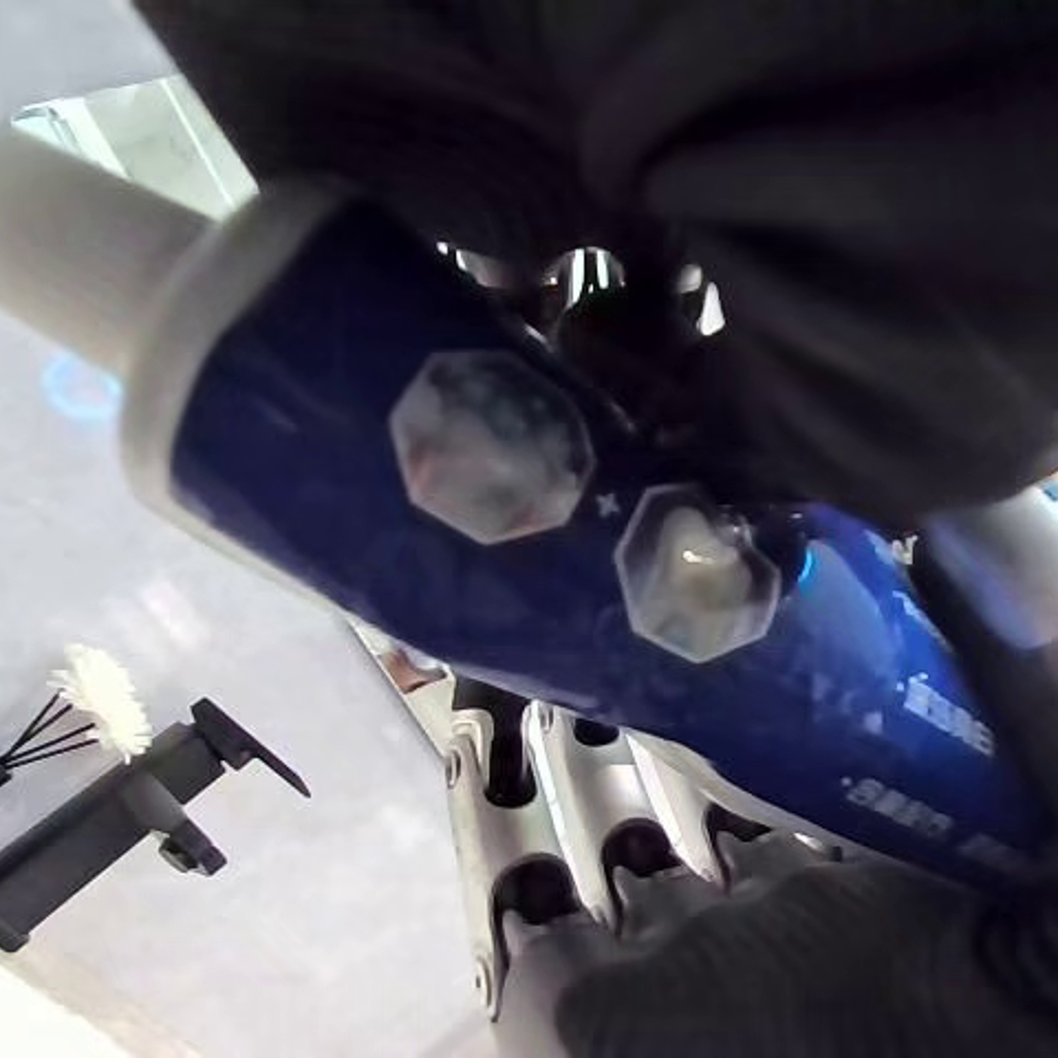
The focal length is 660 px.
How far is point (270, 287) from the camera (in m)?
0.05
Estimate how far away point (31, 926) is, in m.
0.34
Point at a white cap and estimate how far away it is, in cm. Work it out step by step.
Position in the image: (67, 243)
Edge pixels: (10, 311), (93, 165)
Apparent size = sqrt((93 - 10)**2 + (311 - 165)**2) = 168 px
Actual size ~ 1.3 cm
Distance = focal length * actual size / apparent size = 660 * 1.3 / 168 = 5.1 cm
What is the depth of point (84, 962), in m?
0.42
